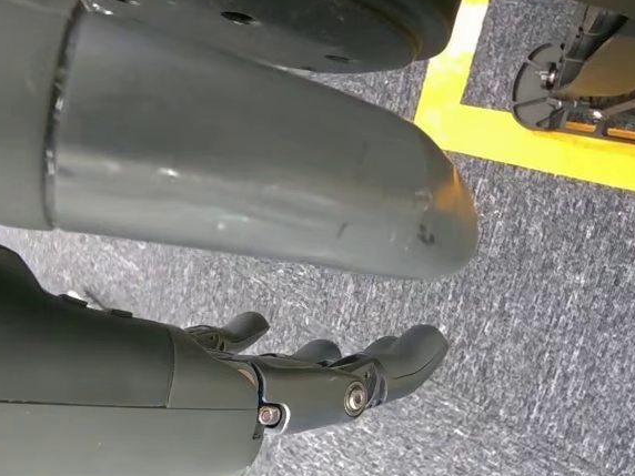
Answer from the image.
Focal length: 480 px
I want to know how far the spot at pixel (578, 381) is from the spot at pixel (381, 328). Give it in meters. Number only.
0.287
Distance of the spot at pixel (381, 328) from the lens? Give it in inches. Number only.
30.2
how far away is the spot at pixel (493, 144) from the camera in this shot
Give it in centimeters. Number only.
65.8
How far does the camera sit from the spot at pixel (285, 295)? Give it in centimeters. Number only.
89.2
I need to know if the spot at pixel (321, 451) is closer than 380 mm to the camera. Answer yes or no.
no
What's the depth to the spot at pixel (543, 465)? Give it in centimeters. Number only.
61.5
